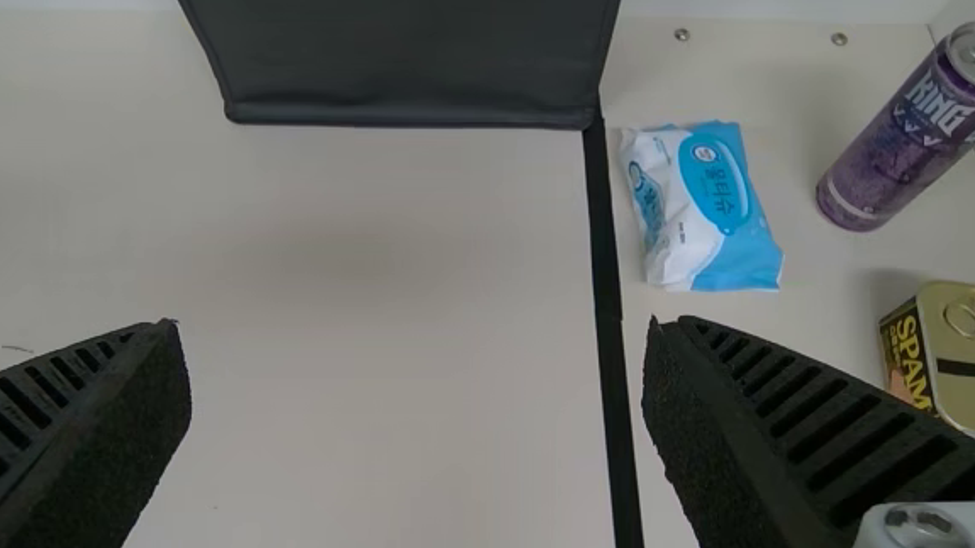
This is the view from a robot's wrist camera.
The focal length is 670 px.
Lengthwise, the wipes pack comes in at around 120 millimeters.
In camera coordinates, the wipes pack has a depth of 443 millimeters.
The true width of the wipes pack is 83 millimeters.
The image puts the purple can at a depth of 412 millimeters.
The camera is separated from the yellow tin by 416 millimeters.
